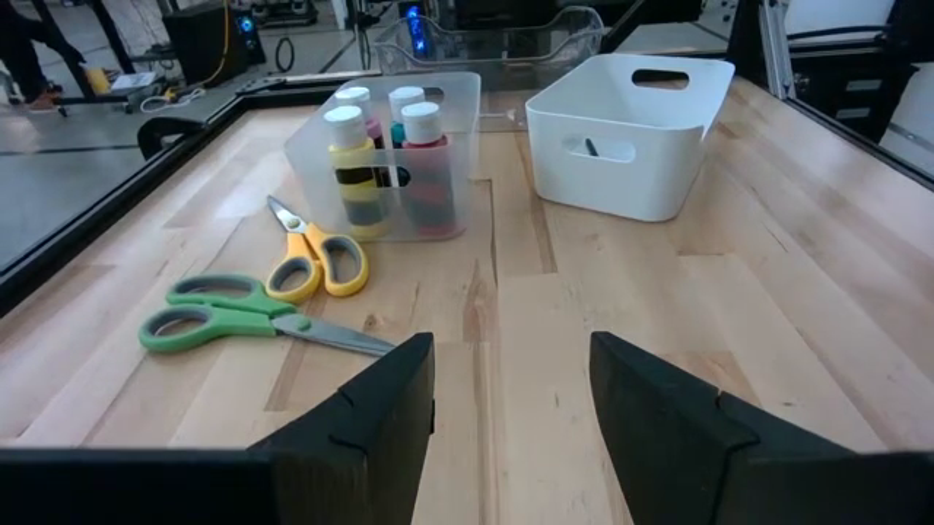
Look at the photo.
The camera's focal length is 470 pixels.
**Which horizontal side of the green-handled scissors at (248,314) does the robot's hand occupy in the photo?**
right

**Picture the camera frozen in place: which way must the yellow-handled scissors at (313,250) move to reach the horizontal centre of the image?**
right

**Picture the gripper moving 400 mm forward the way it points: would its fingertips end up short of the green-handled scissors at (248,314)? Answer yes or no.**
No

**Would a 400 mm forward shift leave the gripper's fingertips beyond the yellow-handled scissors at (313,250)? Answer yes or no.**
Yes

